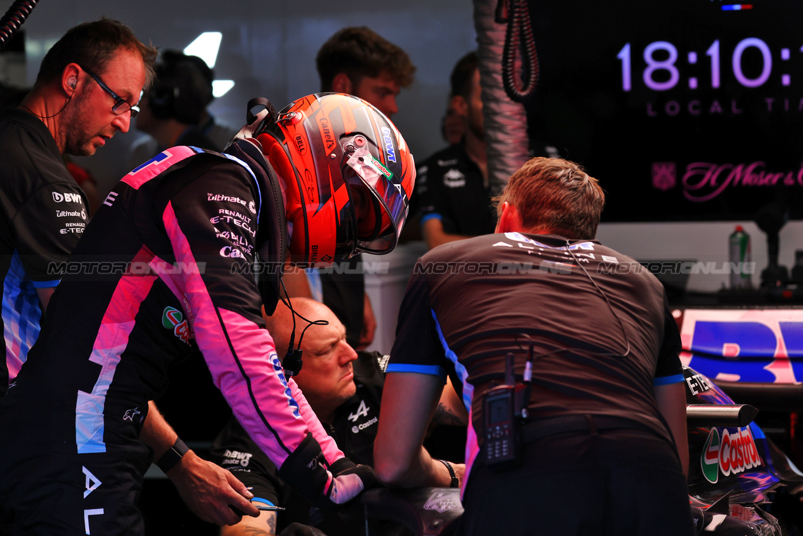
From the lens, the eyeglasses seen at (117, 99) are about 2.2 metres away.
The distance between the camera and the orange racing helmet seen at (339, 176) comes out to 2.0 metres.
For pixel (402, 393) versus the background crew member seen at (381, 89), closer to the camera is pixel (402, 393).
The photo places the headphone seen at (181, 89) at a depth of 3.5 metres.
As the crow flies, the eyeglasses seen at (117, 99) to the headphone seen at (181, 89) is 1.3 metres.
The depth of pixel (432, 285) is 1.9 metres.
